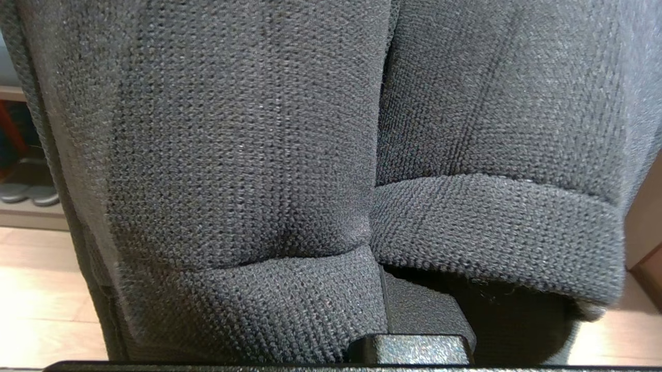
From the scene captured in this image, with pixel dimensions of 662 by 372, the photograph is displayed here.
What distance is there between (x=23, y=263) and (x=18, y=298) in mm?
110

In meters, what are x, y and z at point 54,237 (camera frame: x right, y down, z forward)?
(-0.769, 0.142, 0.905)

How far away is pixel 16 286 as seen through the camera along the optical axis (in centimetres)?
79.4

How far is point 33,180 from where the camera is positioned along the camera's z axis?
0.91 m

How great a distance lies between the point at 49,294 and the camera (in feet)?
2.58

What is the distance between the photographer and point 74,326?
738 millimetres

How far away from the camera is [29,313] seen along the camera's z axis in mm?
749

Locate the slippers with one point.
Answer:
[249,155]

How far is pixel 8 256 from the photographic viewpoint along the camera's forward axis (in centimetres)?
85.3

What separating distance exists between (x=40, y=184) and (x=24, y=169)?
9.6cm

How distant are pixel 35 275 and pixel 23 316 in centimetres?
11.2

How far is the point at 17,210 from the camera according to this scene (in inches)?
34.99

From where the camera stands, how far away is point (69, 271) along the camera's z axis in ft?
2.73

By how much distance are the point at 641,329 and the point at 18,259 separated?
1.59 m

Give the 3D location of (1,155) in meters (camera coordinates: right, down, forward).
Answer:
(-0.938, -0.085, 0.932)
